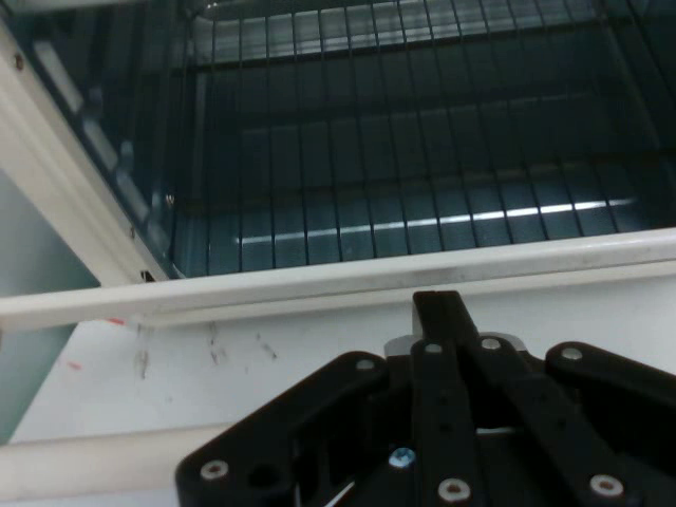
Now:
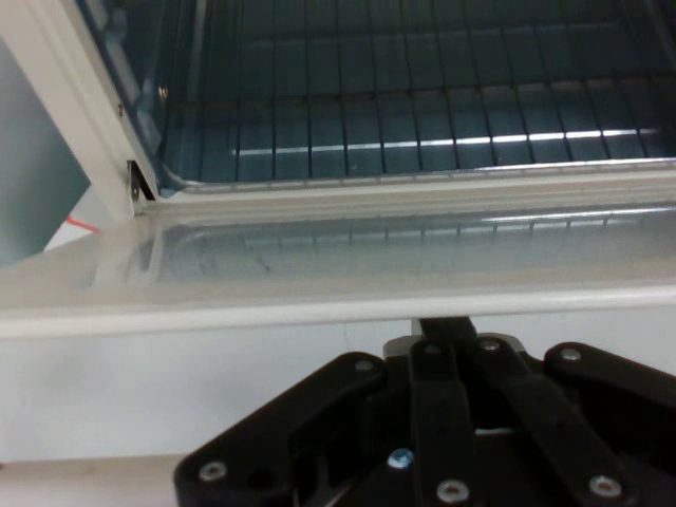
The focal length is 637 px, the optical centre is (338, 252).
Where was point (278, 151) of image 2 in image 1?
[277, 239]
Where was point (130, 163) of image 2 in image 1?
[144, 273]
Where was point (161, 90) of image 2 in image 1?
[167, 197]
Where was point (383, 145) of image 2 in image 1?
[373, 227]
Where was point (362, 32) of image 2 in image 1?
[350, 115]
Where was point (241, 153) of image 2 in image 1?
[243, 241]
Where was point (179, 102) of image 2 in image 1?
[185, 203]
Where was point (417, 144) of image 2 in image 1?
[404, 224]
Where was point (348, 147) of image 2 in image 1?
[341, 232]
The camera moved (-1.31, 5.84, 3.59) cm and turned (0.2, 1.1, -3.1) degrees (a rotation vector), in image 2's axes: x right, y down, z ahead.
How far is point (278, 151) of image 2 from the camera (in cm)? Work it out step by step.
In image 1: (277, 239)
Lens distortion: small
Without the rotation = (277, 239) rotated by (-0.2, -1.1, 3.1) degrees = (265, 238)
Disparity in y = 238 - 151 = 87 px
Pixels from centre = 238 - 252 = -14 px
Depth = (focal length * move down - pixels from centre * move ahead) / disparity = (637 * 5.84 - (-14) * 3.59) / 87 = (3720.08 - (-50.26)) / 87 = 3770.34 / 87 = 43.3 cm
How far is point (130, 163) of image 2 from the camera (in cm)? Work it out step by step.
In image 1: (144, 273)
Lens distortion: small
Without the rotation = (144, 273) rotated by (-0.2, -1.1, 3.1) degrees = (130, 264)
Disparity in y = 264 - 163 = 101 px
Pixels from centre = 264 - 252 = 12 px
Depth = (focal length * move down - pixels from centre * move ahead) / disparity = (637 * 5.84 - 12 * 3.59) / 101 = (3720.08 - 43.08) / 101 = 3677 / 101 = 36.4 cm
